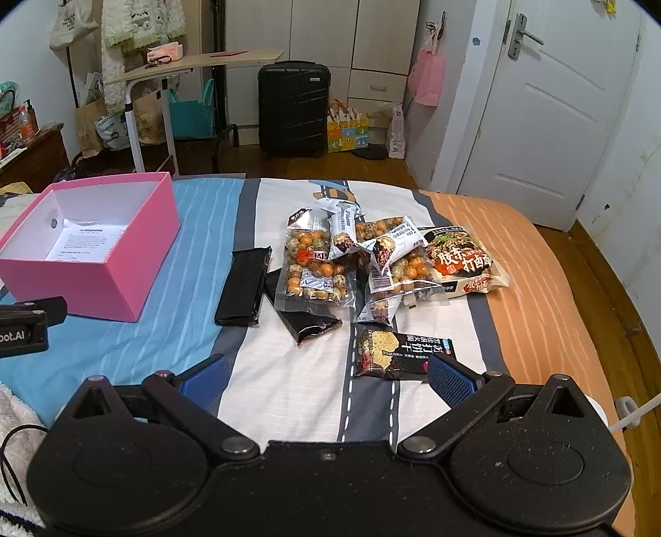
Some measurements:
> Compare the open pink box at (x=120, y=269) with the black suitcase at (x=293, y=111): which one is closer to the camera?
the open pink box
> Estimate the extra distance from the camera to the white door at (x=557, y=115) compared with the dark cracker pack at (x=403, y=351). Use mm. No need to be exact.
644 millimeters
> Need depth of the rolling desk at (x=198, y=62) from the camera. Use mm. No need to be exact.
728 millimeters
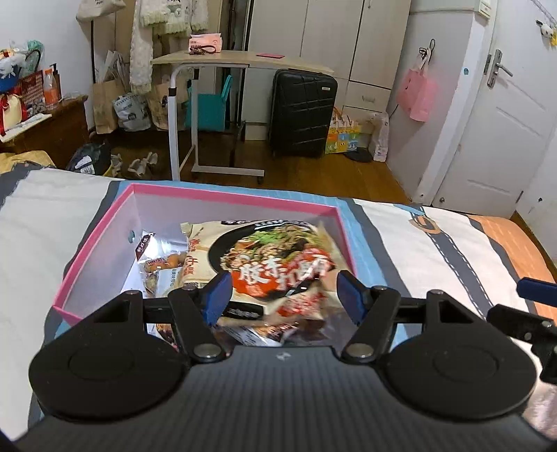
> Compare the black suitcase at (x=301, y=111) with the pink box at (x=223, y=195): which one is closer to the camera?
the pink box
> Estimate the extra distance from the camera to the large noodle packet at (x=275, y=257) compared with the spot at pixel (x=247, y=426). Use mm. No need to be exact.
197 millimeters
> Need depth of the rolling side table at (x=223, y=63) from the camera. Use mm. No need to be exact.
703 millimeters
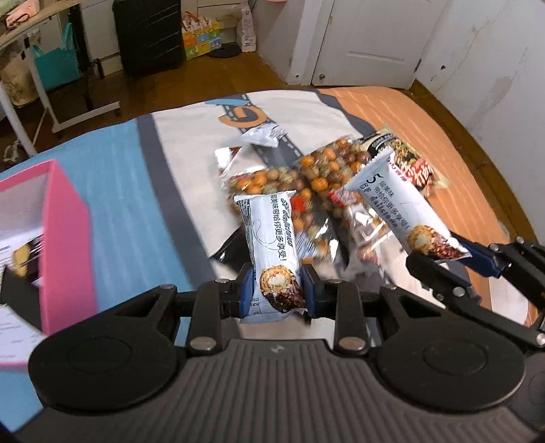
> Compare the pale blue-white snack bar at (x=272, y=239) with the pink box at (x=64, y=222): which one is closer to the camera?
the pale blue-white snack bar
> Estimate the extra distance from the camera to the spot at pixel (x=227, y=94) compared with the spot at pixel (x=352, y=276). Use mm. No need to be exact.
882 millimeters
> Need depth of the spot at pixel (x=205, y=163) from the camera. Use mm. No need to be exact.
343 millimeters
